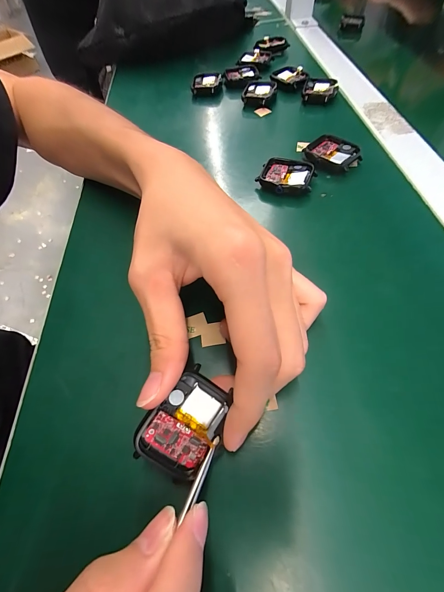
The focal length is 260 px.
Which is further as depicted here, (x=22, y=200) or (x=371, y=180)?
(x=22, y=200)

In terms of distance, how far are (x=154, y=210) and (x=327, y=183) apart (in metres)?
0.170

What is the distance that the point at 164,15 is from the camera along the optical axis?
13.53 inches

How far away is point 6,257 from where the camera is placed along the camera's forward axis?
1.212 metres

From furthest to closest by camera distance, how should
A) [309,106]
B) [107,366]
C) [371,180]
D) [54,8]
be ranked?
[54,8] → [309,106] → [371,180] → [107,366]

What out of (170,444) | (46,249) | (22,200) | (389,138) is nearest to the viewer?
(170,444)

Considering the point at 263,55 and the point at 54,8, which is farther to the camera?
the point at 54,8

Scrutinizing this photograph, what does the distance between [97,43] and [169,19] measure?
0.386 ft

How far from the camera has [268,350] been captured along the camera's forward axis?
4.27 inches

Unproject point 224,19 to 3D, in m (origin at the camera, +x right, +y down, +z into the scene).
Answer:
(0.003, -0.399, 0.378)

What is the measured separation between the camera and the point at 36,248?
4.040ft

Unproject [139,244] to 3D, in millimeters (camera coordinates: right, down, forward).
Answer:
(-43, -27, 138)

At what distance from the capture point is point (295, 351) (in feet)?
0.401

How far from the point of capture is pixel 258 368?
0.109 metres

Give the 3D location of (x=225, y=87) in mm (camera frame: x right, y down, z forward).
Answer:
(5, -275, 346)

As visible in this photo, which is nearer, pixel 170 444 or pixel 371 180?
pixel 170 444

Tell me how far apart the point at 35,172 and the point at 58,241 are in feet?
1.991

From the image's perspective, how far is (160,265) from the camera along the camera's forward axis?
0.434 feet

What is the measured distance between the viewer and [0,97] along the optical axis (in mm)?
237

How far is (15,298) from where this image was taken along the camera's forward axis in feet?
3.698

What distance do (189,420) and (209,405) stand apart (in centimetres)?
2.4

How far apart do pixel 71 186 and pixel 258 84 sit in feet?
4.996

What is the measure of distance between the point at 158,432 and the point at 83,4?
3.196 ft
